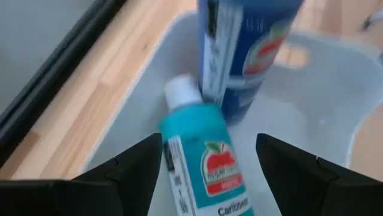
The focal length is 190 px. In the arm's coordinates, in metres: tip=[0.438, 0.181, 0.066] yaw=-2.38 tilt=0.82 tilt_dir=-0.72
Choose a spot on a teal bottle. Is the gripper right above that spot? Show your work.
Teal bottle: at (206, 165)
Where the gripper would land: (211, 147)
Gap right in the picture ≈ -0.003 m
Gap up in the picture ≈ -0.010 m
Picture right, in the arm's axes = (cos(yaw), sin(yaw)) = (cos(-2.38), sin(-2.38)) = (-0.724, -0.690)
Picture up, in the arm's axes = (-sin(yaw), cos(yaw)) = (0.690, -0.724)
Move = gap right × picture right + gap up × picture up = -0.003 × (-0.724, -0.690) + (-0.010) × (0.690, -0.724) = (-0.005, 0.009) m
New position = tip + move = (0.438, 0.181) + (-0.005, 0.009) = (0.433, 0.190) m
Distance to move = √((-0.005)² + 0.009²) = 0.010 m
Lined up (within 0.02 m)? 0.010 < 0.02, so yes
